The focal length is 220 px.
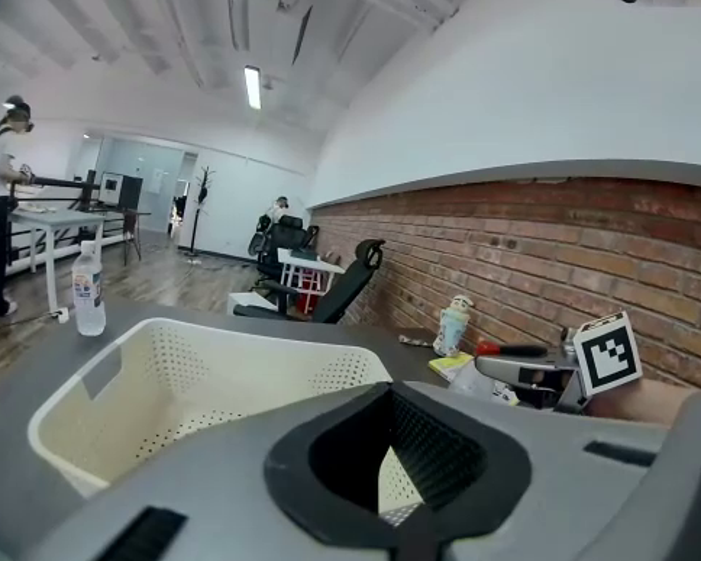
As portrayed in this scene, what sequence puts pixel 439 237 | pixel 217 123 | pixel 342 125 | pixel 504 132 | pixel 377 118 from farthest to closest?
pixel 217 123 > pixel 342 125 > pixel 377 118 > pixel 439 237 > pixel 504 132

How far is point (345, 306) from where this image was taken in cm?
107.0

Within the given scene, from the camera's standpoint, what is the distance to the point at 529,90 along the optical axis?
0.43 metres

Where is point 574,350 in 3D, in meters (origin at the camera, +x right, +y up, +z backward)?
(0.249, -0.083, -0.166)

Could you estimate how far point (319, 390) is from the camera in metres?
0.36

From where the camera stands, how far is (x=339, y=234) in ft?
8.06

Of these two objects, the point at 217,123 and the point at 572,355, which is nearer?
the point at 572,355

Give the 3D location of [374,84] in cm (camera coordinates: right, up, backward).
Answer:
(19.1, 220.4, -196.6)

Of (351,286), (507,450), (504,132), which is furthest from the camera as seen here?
(351,286)

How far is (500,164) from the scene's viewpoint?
552 mm

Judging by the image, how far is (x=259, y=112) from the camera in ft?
12.56

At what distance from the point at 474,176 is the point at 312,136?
4.68 meters

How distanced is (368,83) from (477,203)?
2.64 meters

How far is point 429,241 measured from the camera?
3.403ft

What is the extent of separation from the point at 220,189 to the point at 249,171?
0.68 metres

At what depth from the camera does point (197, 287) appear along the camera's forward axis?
2.67 meters

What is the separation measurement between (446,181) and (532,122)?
0.44 m

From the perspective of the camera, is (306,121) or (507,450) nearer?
(507,450)

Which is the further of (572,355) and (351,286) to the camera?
(351,286)

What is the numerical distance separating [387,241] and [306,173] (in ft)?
12.74

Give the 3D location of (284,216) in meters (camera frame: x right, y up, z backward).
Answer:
(-0.980, 0.927, -3.150)

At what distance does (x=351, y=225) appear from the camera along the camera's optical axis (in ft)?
7.02

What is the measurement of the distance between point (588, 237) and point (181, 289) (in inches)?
137.51
